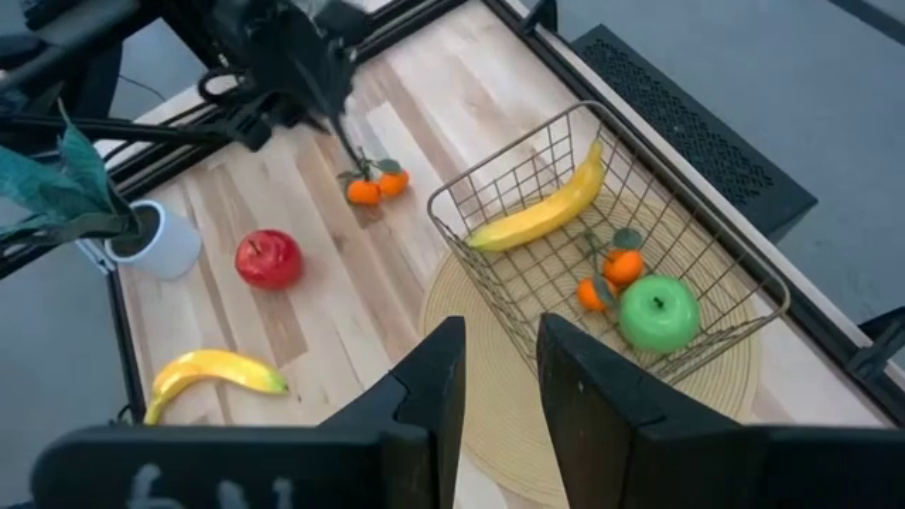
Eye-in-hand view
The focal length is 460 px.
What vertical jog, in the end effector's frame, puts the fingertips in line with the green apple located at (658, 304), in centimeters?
It's 14.7 centimeters down.
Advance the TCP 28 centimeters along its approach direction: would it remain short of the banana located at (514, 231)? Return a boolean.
true
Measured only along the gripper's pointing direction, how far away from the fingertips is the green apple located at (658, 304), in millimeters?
310 millimeters from the fingertips.
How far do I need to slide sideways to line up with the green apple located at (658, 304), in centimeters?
About 19.2 centimeters right.
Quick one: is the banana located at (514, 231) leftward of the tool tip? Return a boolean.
false
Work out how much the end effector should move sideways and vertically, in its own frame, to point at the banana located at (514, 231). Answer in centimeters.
It's 6.1 centimeters right and 10.8 centimeters down.
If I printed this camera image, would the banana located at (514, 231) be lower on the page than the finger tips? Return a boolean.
False.
